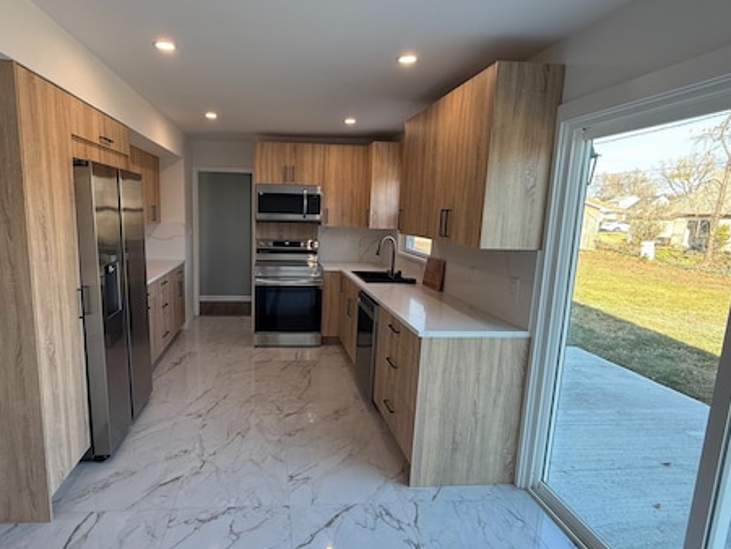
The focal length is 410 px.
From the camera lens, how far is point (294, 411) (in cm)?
312

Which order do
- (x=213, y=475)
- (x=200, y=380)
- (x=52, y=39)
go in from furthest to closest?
1. (x=200, y=380)
2. (x=213, y=475)
3. (x=52, y=39)

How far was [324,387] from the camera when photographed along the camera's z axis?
363cm

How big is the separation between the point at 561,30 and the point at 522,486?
2417 mm

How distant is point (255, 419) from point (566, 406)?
78.1 inches

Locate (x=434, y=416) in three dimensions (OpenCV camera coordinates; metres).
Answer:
(0.36, 0.79, 2.35)

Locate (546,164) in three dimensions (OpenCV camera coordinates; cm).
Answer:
(91, -57, 232)

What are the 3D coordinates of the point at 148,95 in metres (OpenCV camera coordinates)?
(-1.76, -1.44, 3.08)

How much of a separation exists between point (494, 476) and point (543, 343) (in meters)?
0.85

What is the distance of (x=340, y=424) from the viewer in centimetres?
300

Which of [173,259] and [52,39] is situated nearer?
[52,39]

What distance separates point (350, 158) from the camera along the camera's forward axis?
4.74 metres

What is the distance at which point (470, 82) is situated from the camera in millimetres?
2420

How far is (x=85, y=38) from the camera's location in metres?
1.99

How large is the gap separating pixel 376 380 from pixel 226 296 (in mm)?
4237

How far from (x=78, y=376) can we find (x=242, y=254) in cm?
458

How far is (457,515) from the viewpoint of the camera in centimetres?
221

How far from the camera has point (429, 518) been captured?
2.16 metres

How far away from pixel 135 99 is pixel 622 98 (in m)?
3.12

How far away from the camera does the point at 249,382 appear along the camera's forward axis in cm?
356

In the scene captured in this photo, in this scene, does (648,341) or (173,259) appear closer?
(648,341)

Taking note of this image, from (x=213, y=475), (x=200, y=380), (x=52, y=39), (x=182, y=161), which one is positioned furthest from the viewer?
(x=182, y=161)
